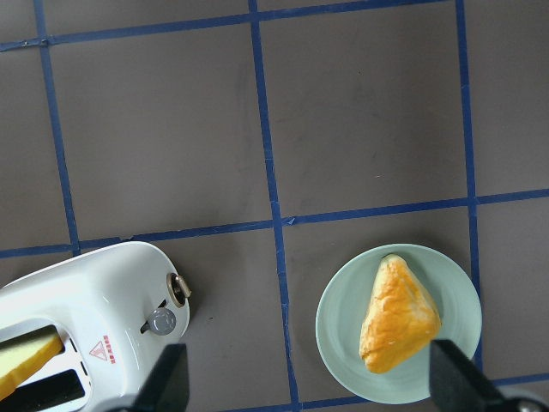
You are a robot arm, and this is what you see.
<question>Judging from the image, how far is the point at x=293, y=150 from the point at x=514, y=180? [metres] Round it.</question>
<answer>0.27 metres.</answer>
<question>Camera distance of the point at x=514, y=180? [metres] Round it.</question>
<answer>0.48 metres.</answer>
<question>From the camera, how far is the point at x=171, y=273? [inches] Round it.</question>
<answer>18 inches.</answer>
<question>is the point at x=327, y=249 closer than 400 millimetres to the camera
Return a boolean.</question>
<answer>False</answer>
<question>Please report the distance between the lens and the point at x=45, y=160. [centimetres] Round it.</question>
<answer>47 centimetres.</answer>
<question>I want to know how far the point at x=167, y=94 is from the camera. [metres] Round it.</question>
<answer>0.46 metres.</answer>
